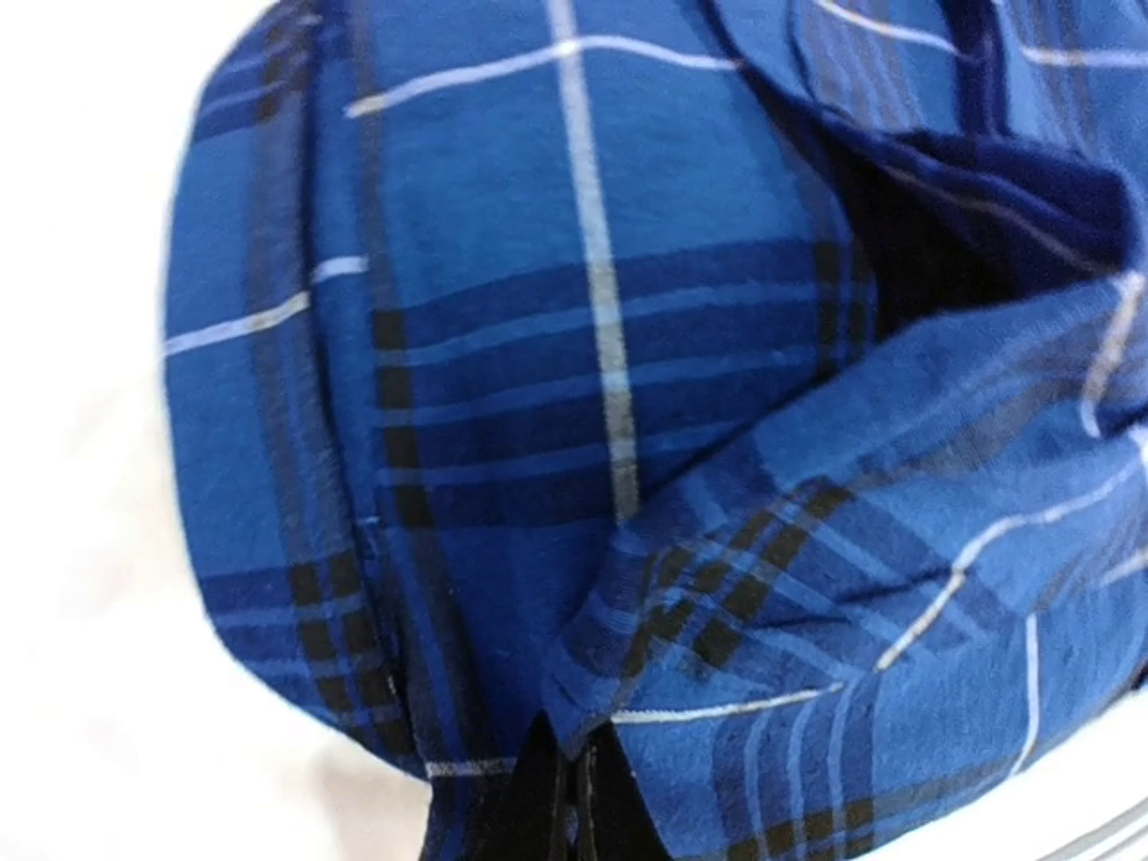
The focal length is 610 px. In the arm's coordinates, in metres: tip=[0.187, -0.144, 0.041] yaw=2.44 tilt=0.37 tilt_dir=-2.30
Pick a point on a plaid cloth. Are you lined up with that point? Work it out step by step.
Plaid cloth: at (659, 368)
Going straight down, the gripper lands at: (569, 645)
Error right in the image ≈ 0.016 m
Error up in the image ≈ 0.060 m
Image right, in the arm's axes = (cos(yaw), sin(yaw)) = (cos(2.44), sin(2.44)) = (-0.764, 0.645)
Image up, in the arm's axes = (-sin(yaw), cos(yaw)) = (-0.645, -0.764)
Move = error right × image right + error up × image up = 0.016 × (-0.764, 0.645) + 0.060 × (-0.645, -0.764) = (-0.051, -0.036) m
New position = tip + move = (0.187, -0.144) + (-0.051, -0.036) = (0.136, -0.180) m
Distance to move = √((-0.051)² + (-0.036)²) = 0.062 m
Lined up (within 0.02 m)? 0.062 ≥ 0.02, so no
